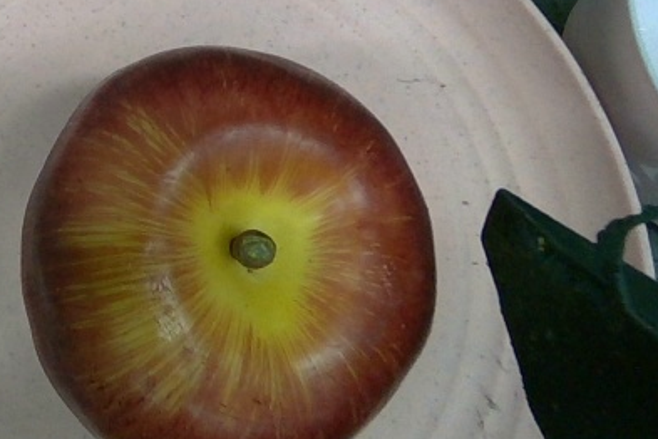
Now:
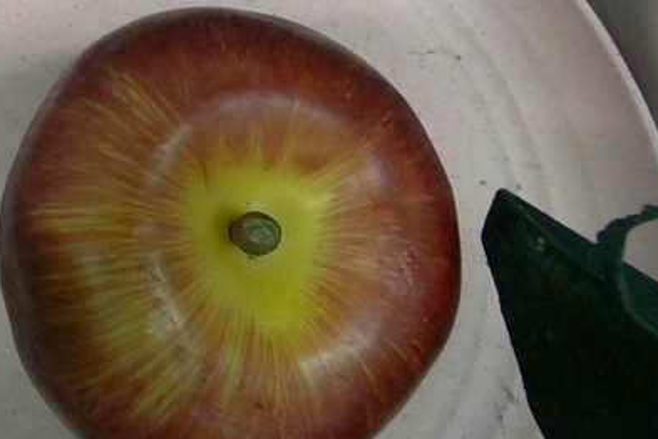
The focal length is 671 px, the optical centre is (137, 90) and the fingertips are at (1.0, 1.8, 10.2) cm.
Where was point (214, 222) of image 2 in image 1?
[217, 239]
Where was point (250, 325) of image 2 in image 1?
[248, 330]
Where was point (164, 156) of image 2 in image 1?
[173, 181]
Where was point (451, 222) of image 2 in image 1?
[427, 239]
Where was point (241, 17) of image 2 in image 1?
[241, 56]
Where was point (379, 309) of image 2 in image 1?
[362, 316]
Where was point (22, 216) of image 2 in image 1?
[47, 234]
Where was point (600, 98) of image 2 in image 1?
[572, 125]
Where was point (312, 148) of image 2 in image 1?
[303, 174]
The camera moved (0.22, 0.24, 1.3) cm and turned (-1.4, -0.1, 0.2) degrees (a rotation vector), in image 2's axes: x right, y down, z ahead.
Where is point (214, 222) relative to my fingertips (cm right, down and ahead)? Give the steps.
In image 1: (217, 239)
Lens distortion: small
With the camera's turn undone = (217, 239) rotated by (1.4, 0.1, -0.2) degrees = (218, 222)
Parallax in x = 218 − 214 = 4 px, too small to triangulate
Estimated depth ≈ 9.1 cm
Right of the camera = (x − centre x) × depth ÷ focal length = (214 − 137) × 9.1 ÷ 671 = 1.0 cm
Down from the camera = (y − centre y) × depth ÷ focal length = (222 − 90) × 9.1 ÷ 671 = 1.8 cm
Offset = (right, down, depth) − fingertips = (1.0, 1.8, 9.1) − (1.0, 1.8, 10.2) = (0.0, 0.0, -1.1) cm
Between the fingers? yes
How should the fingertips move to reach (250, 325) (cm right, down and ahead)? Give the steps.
In image 1: (248, 330)
Lens distortion: small
With the camera's turn undone = (248, 330) rotated by (1.4, 0.1, -0.2) degrees = (249, 311)
Parallax in y = 311 − 325 = -14 px
Pixels from centre = 311 − 90 = 221 px
Depth = (focal length × move down − pixels from centre × move ahead) ÷ parallax = (671 × 0.24 − 221 × 1.3) ÷ (-14) = (161.04 − 287.3) ÷ (-14) = -126.26 ÷ (-14) = 9.0 cm
Right of the camera = (x − centre x) × depth ÷ focal length = (250 − 137) × 9.0 ÷ 671 = 1.5 cm
Down from the camera = (y − centre y) × depth ÷ focal length = (325 − 90) × 9.0 ÷ 671 = 3.2 cm
Offset = (right, down, depth) − fingertips = (1.5, 3.2, 9.0) − (1.0, 1.8, 10.2) = (0.5, 1.4, -1.2) cm
Between the fingers? yes
